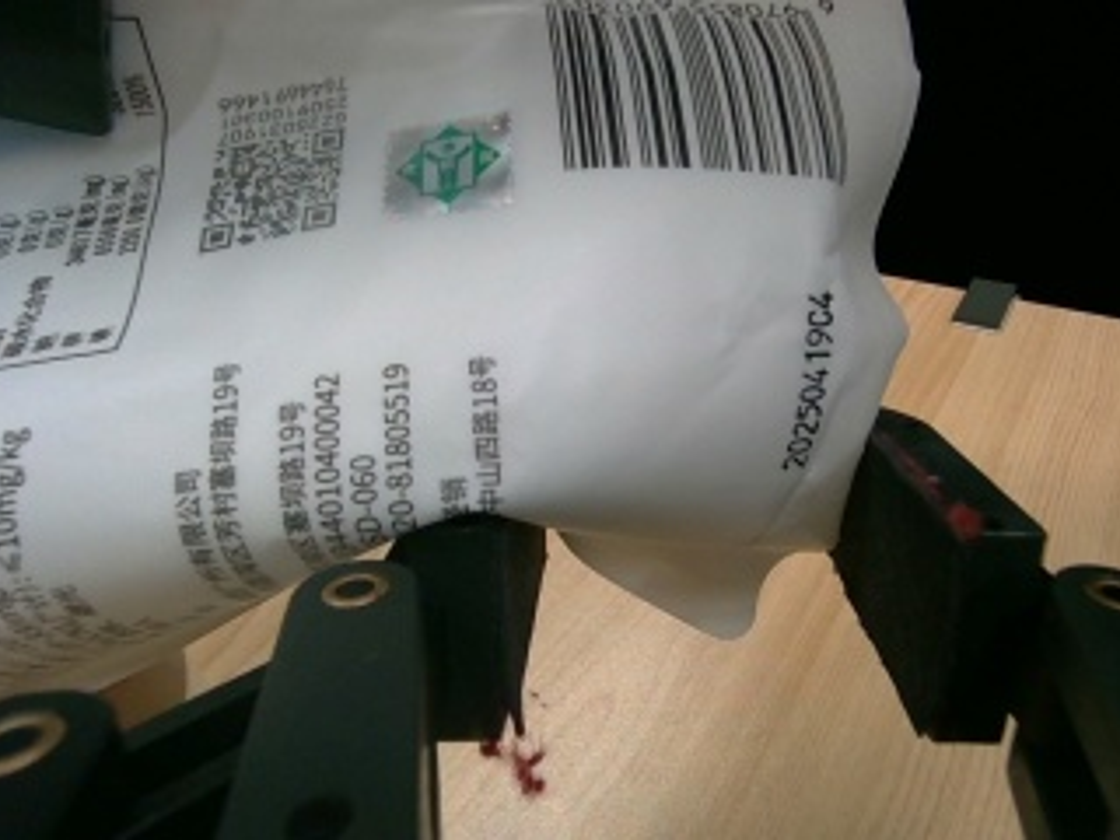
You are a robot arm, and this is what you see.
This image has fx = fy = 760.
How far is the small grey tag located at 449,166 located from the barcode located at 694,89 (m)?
0.025 m.
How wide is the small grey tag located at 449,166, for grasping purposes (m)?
0.012 m.
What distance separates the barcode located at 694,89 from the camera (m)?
0.074 m.
